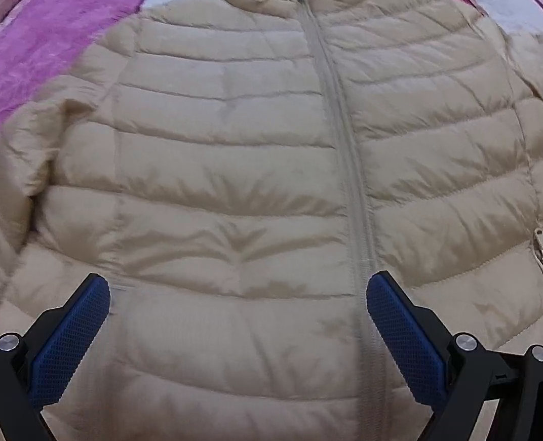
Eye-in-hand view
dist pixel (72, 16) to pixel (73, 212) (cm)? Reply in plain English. The actual distance between pixel (72, 16) and pixel (73, 212) is close to 41.7 cm.
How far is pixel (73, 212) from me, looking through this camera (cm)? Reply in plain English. The distance from the camera to pixel (73, 212) is 16.9 cm.
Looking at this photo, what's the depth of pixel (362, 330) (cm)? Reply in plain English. The depth of pixel (362, 330) is 13.1 cm.
